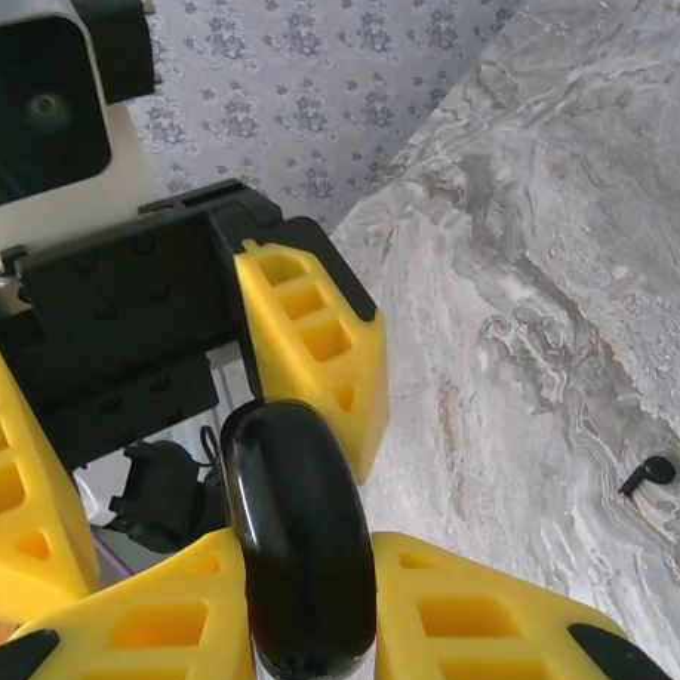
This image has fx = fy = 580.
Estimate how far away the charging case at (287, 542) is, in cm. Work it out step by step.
Real size ≈ 1.8 cm
Edge pixels: (243, 551), (368, 528)
Size in pixels = sqrt((368 - 243)^2 + (551 - 528)^2) = 127 px
Distance from the camera = focal length * real size / size in pixels = 580 * 1.8 / 127 = 8.2 cm
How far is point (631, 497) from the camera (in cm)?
33.4
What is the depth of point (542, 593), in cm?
6.9
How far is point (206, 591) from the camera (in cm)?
7.2
